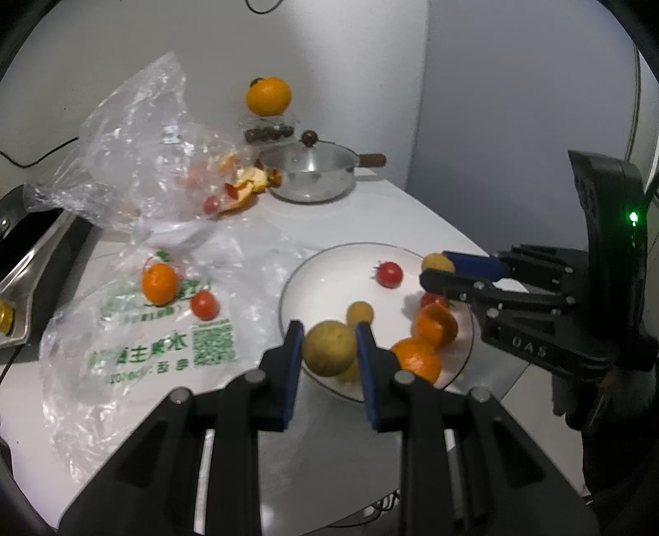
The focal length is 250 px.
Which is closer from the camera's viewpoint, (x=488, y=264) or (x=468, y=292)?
(x=468, y=292)

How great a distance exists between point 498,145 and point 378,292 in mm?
410

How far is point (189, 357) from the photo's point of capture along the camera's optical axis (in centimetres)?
19.9

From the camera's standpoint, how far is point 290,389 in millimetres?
79

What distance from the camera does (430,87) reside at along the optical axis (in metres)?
0.448

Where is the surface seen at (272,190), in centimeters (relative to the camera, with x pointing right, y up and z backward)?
(-9.3, 12.8, -40.6)

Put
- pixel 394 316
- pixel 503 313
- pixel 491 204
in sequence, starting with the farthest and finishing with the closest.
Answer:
pixel 491 204 → pixel 394 316 → pixel 503 313

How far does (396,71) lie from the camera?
599mm

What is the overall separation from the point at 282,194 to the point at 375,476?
39.4 cm

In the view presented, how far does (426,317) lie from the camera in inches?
7.97

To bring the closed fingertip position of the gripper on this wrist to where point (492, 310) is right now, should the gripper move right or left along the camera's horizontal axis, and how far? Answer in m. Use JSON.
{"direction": "right", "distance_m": 0.085}

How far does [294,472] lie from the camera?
0.134 meters

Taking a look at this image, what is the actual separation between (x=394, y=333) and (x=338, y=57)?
0.690 metres

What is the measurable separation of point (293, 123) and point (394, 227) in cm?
32.7

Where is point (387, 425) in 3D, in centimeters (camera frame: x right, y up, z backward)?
(1.8, -4.9, -6.5)

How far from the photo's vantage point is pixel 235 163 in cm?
42.4

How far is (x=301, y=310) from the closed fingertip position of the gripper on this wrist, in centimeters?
9.9

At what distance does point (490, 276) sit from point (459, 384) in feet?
0.338

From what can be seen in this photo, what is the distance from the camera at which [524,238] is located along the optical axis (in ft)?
1.349

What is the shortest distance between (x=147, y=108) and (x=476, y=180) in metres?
0.619

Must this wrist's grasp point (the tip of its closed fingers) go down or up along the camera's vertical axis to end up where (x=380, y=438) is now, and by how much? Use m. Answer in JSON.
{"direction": "down", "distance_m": 0.096}

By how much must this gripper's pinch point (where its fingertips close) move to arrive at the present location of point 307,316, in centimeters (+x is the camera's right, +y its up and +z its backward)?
(-1.9, -1.0, -9.8)

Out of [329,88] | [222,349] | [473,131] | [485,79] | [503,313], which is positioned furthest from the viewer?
[329,88]

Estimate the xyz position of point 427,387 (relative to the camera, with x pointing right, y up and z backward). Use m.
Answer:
(0.032, -0.039, -0.070)

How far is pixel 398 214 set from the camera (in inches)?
15.64

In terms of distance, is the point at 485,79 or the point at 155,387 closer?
the point at 155,387

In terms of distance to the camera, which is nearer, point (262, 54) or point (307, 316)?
point (307, 316)
